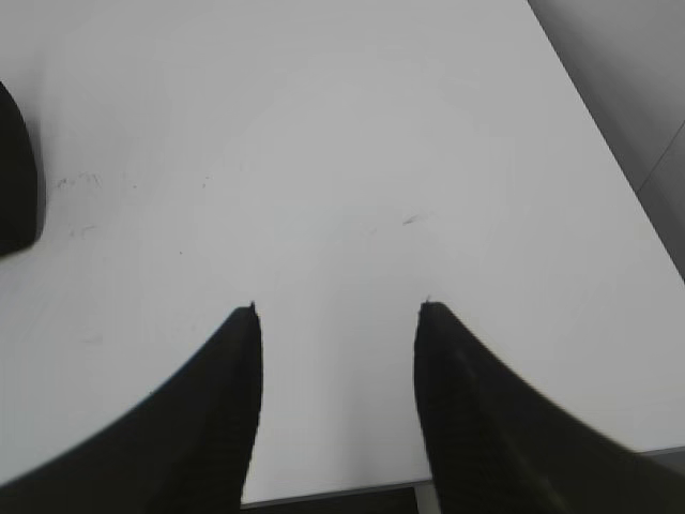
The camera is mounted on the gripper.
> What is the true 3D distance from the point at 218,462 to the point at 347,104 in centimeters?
42.2 centimeters
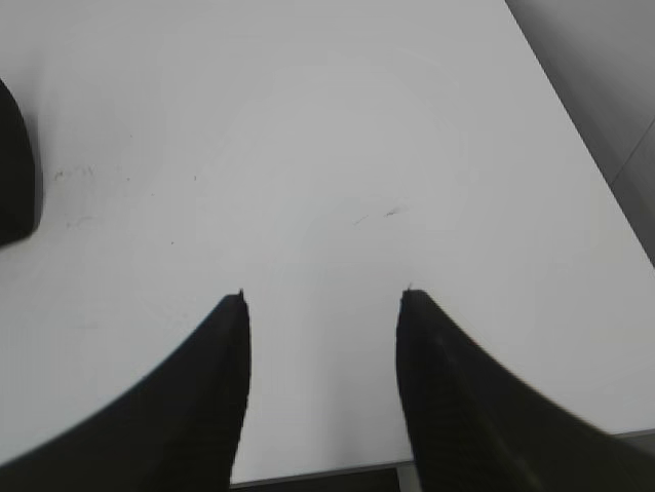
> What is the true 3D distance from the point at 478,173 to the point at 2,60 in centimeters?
49.4 centimeters
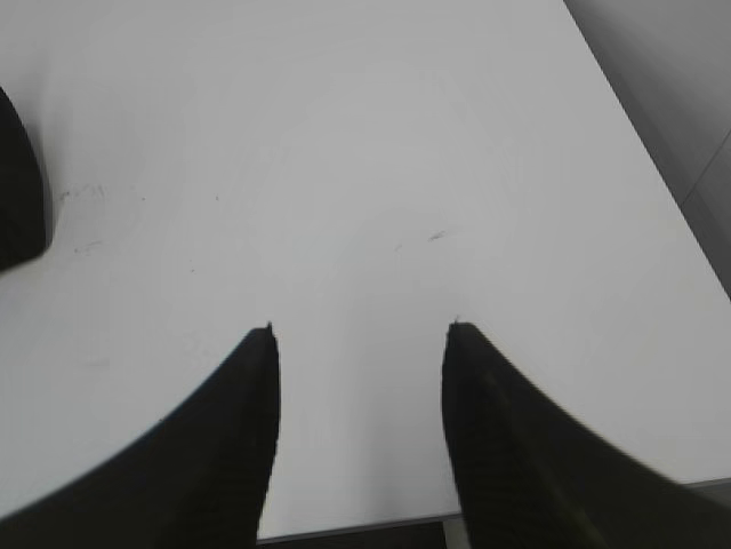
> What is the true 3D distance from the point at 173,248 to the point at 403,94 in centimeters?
23.2 centimeters
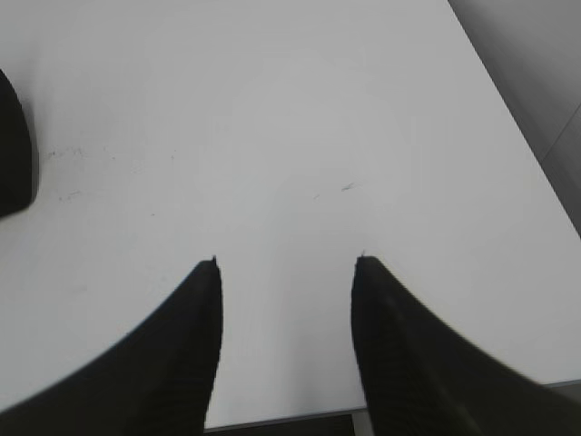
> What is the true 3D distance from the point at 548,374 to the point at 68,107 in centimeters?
49.2 centimeters
